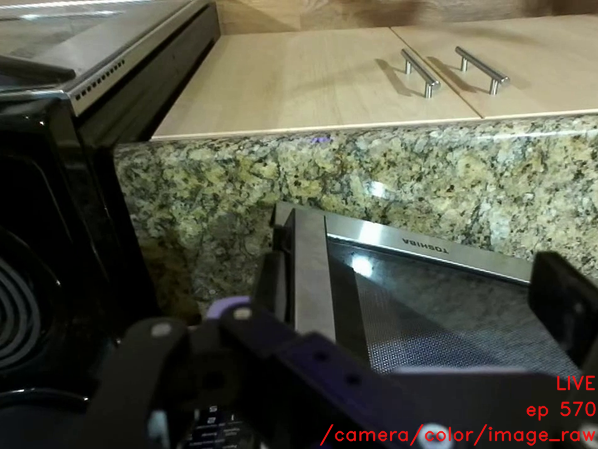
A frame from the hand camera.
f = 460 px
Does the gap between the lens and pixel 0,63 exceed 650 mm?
no
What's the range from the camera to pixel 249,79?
The depth is 771 mm.
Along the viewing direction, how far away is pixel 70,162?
Depth: 415 mm.
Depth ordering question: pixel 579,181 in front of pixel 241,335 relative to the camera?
no
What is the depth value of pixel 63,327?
Its depth is about 497 mm.
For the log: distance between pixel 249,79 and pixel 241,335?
It's about 720 mm.
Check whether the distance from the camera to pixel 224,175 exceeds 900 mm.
no
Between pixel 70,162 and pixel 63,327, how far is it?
Around 189 mm.
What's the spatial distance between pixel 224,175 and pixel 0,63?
Close to 221 mm.
